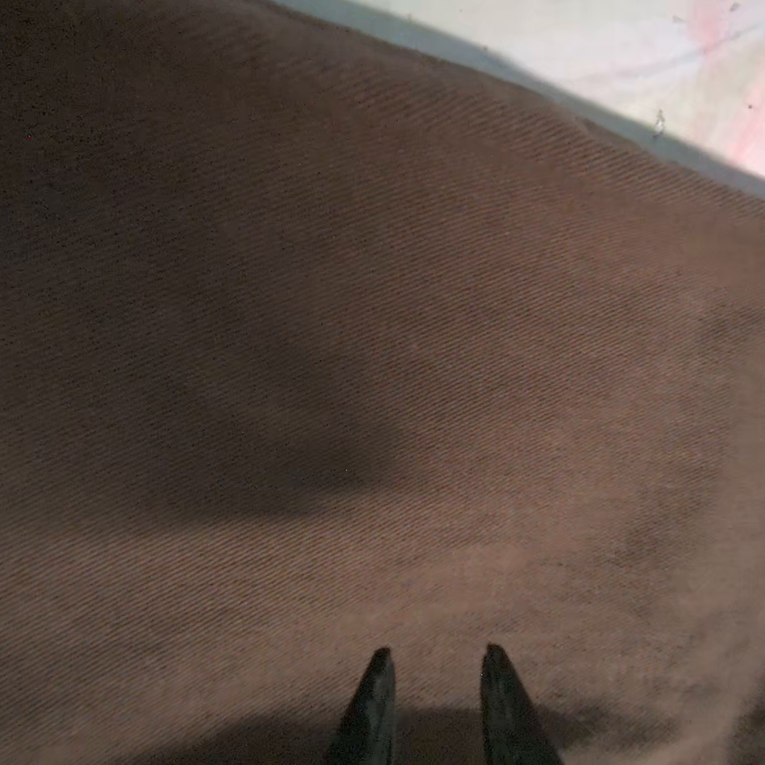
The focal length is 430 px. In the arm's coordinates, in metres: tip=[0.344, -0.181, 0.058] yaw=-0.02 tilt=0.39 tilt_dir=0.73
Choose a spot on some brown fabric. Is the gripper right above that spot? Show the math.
Brown fabric: at (318, 364)
Where the gripper would land: (397, 568)
Gap right in the picture ≈ -0.020 m
Gap up in the picture ≈ 0.058 m
Picture right, in the arm's axes = (cos(yaw), sin(yaw)) = (cos(-0.02), sin(-0.02)) = (1.000, -0.020)
Picture up, in the arm's axes = (-sin(yaw), cos(yaw)) = (0.020, 1.000)
Move = gap right × picture right + gap up × picture up = -0.020 × (1.000, -0.020) + 0.058 × (0.020, 1.000) = (-0.019, 0.058) m
Goal = tip + move = (0.344, -0.181) + (-0.019, 0.058) = (0.325, -0.123) m
Length of the move = √((-0.019)² + 0.058²) = 0.061 m
Lined up (within 0.02 m)? 0.061 ≥ 0.02, so no
